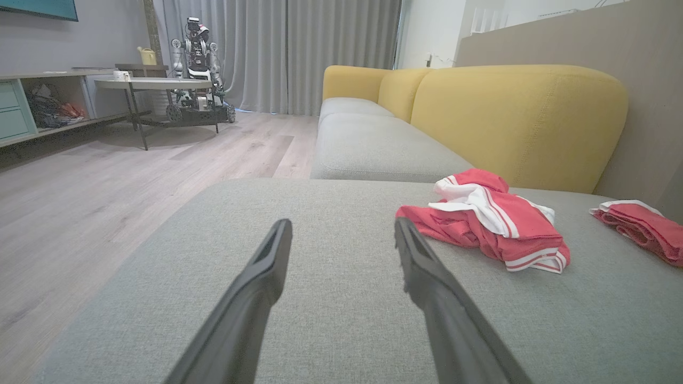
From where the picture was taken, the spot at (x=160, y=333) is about 0.24 m away.
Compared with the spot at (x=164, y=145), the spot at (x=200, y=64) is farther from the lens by 0.56 m.
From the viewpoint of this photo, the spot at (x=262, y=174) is 1.60 m away.
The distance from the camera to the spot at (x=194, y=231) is 0.39 m.
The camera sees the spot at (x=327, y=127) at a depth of 1.30 m.
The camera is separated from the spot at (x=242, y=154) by 1.93 m.
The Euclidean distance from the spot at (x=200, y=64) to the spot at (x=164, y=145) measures 1.06 m.
